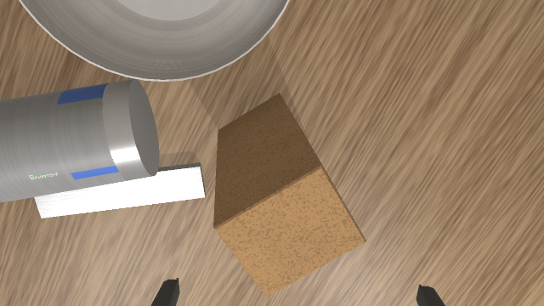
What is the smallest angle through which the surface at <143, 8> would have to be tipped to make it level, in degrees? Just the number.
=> 0
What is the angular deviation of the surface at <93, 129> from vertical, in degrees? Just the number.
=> 67
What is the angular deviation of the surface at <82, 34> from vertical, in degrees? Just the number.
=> 29
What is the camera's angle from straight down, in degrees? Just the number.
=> 22
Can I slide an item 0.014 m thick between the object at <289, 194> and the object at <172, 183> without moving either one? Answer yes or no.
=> Yes
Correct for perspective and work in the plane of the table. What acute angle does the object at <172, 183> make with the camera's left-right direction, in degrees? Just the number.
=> 5
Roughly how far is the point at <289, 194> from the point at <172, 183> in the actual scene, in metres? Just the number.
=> 0.155
